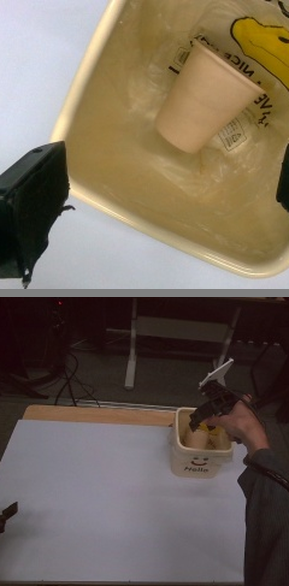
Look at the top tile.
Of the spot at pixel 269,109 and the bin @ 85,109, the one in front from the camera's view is the bin @ 85,109.
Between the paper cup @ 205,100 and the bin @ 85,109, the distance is 10.1 cm.
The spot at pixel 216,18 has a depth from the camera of 19.6 cm.
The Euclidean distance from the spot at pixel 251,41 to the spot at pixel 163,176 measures 15.3 cm.
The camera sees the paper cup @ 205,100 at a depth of 21.2 cm.
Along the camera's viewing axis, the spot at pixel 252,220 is 18.7 cm out.
